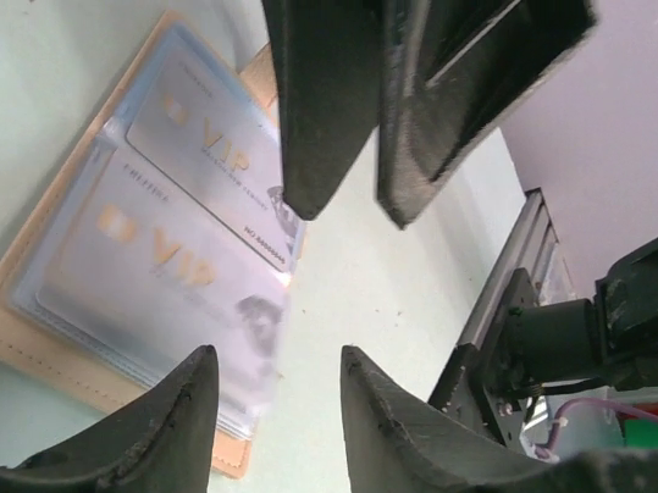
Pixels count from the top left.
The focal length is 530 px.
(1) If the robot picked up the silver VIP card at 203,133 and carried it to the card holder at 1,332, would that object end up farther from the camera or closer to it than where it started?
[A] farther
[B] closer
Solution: B
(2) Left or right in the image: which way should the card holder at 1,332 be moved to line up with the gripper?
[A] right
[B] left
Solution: A
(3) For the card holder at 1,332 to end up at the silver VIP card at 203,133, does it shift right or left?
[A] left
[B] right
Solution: B
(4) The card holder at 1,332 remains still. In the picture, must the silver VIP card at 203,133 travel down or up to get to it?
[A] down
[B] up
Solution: A
